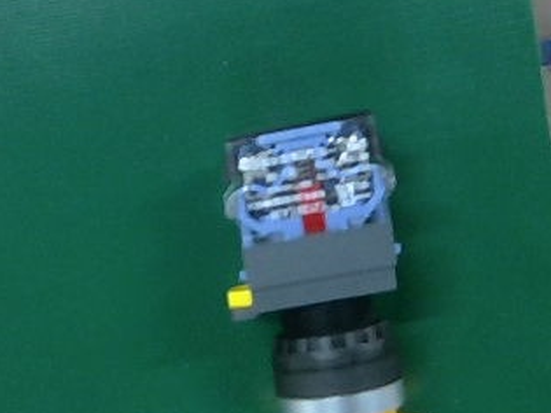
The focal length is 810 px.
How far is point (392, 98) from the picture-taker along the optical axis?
0.664 ft

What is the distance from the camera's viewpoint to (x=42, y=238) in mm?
201

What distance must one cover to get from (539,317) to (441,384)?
29 mm

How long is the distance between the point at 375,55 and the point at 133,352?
3.74 inches

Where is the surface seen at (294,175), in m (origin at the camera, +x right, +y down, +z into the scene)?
(0.004, -0.007, 0.189)

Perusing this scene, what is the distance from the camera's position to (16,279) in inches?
7.90

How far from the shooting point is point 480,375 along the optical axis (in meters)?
0.205

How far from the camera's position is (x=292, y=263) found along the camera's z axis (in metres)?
0.187

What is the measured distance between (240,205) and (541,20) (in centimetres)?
14.0

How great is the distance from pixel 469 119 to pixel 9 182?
0.376 feet

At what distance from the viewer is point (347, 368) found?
186 millimetres

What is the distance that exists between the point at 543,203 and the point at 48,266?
12.3 centimetres

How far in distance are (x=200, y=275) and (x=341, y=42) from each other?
0.067 metres

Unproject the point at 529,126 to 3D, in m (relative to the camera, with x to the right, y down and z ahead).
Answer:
(0.061, -0.019, 0.203)

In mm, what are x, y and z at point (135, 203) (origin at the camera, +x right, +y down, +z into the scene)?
(-35, -1, 202)

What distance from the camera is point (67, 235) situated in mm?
201

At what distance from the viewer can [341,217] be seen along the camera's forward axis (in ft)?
0.617

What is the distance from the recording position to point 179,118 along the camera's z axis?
0.202m
